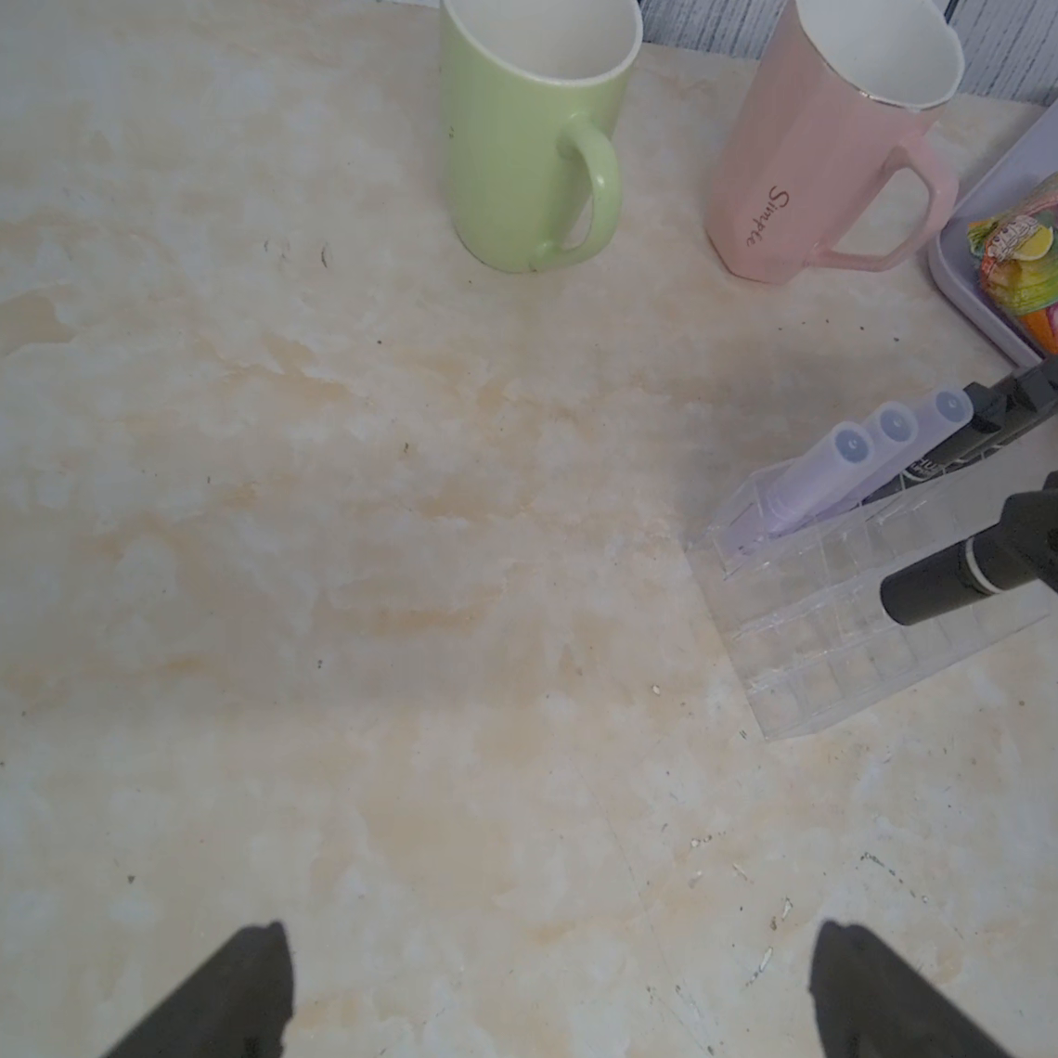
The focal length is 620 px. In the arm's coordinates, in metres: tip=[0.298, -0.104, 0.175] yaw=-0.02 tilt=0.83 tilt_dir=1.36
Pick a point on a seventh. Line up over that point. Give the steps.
Seventh: at (944, 582)
Where the gripper would land: (448, 870)
Error right in the image ~ 0.152 m
Error up in the image ~ 0.087 m
Image right, in the arm's axes = (cos(yaw), sin(yaw)) = (cos(-0.02), sin(-0.02)) = (1.000, -0.020)
Image up, in the arm's axes = (-sin(yaw), cos(yaw)) = (0.020, 1.000)
Move = error right * image right + error up * image up = 0.152 * (1.000, -0.020) + 0.087 * (0.020, 1.000) = (0.154, 0.084) m
Goal = tip + move = (0.298, -0.104) + (0.154, 0.084) = (0.452, -0.020) m
Length of the move = sqrt(0.154**2 + 0.084**2) = 0.175 m
Lined up before the move (within 0.02 m)? 0.175 >= 0.02, so no
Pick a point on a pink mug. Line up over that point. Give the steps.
Pink mug: at (818, 145)
Where the gripper would land: (448, 870)
Error right in the image ~ 0.140 m
Error up in the image ~ 0.279 m
Image right, in the arm's axes = (cos(yaw), sin(yaw)) = (cos(-0.02), sin(-0.02)) = (1.000, -0.020)
Image up, in the arm's axes = (-sin(yaw), cos(yaw)) = (0.020, 1.000)
Move = error right * image right + error up * image up = 0.140 * (1.000, -0.020) + 0.279 * (0.020, 1.000) = (0.146, 0.276) m
Goal = tip + move = (0.298, -0.104) + (0.146, 0.276) = (0.444, 0.172) m
Length of the move = sqrt(0.146**2 + 0.276**2) = 0.312 m
Lined up before the move (within 0.02 m)? 0.312 >= 0.02, so no
